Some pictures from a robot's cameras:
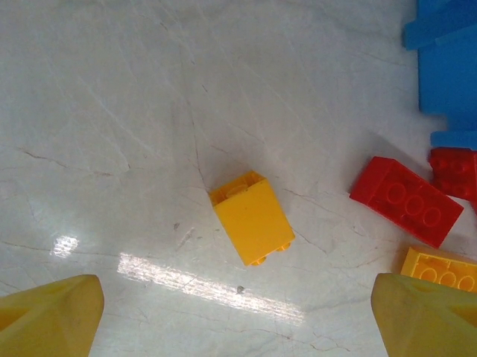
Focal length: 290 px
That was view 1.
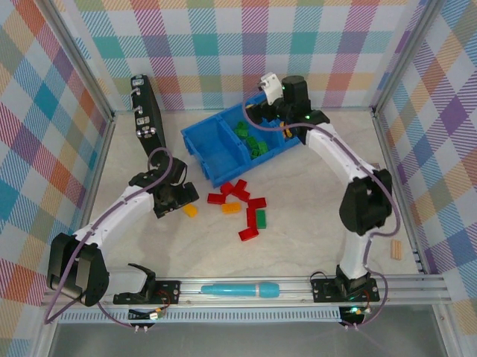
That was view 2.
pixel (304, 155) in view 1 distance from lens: 18 centimetres
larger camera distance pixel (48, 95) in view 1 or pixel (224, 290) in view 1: pixel (224, 290) in view 1
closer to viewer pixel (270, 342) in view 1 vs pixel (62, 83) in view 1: pixel (62, 83) in view 1
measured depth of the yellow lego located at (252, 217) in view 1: 15 centimetres
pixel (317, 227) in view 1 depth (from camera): 19 centimetres
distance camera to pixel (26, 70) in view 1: 15 centimetres
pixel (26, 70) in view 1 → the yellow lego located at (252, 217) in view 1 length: 14 centimetres
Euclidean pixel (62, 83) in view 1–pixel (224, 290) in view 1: 15 centimetres
